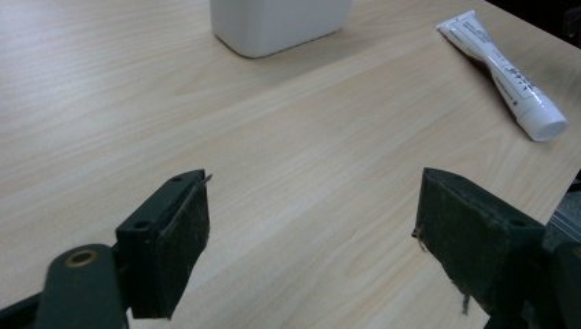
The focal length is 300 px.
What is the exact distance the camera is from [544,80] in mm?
348

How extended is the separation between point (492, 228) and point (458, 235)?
12 millimetres

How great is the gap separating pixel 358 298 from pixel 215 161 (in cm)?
11.6

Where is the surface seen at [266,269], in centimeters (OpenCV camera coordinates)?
(-1.2, 5.5, 15.5)

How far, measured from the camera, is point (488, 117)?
0.279 meters

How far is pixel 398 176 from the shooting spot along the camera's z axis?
212 millimetres

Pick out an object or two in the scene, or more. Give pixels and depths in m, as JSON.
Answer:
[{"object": "tube", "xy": [503, 73], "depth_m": 0.286}]

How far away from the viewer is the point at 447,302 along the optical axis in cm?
16.3

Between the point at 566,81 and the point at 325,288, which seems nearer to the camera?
the point at 325,288

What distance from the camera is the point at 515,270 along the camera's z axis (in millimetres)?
64

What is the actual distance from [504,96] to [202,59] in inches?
11.25

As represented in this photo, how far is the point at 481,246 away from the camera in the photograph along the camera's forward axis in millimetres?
69

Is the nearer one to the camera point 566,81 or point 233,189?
point 233,189

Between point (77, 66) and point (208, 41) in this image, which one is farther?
point (208, 41)

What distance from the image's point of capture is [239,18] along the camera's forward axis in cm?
24.0

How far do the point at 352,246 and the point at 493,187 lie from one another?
0.132 meters

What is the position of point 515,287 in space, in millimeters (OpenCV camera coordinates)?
(50, 27, 65)

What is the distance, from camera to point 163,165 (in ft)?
0.597
